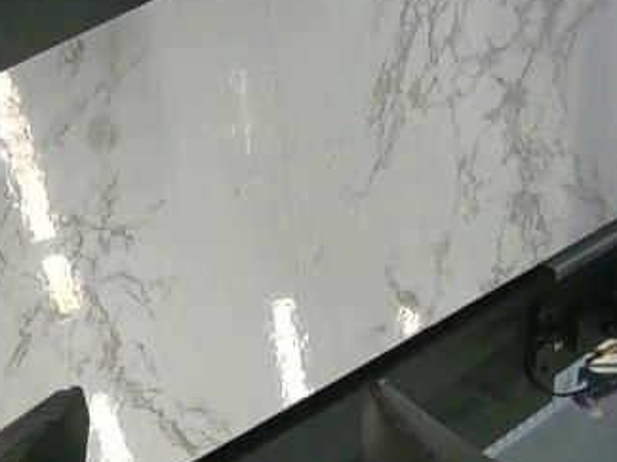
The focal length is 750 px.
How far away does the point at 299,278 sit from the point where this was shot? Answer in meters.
0.356 meters.

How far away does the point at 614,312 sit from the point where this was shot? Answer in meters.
0.534 meters.

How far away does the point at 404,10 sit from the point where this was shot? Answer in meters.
0.347 meters.

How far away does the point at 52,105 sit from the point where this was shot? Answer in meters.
0.255 meters.

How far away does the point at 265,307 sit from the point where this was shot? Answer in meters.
0.348 meters.

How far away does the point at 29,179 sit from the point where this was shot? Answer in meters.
0.256 meters.

